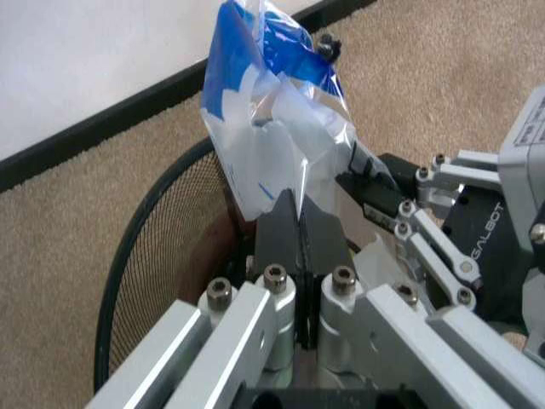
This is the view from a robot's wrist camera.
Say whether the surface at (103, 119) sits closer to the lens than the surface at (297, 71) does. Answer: No.
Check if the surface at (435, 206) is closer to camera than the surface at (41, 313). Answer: Yes.
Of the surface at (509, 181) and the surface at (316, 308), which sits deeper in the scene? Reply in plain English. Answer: Comparing the surface at (509, 181) with the surface at (316, 308), the object at greater depth is the surface at (509, 181).
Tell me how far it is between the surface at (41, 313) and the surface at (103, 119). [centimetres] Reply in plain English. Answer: The distance from the surface at (41, 313) to the surface at (103, 119) is 25.4 cm.
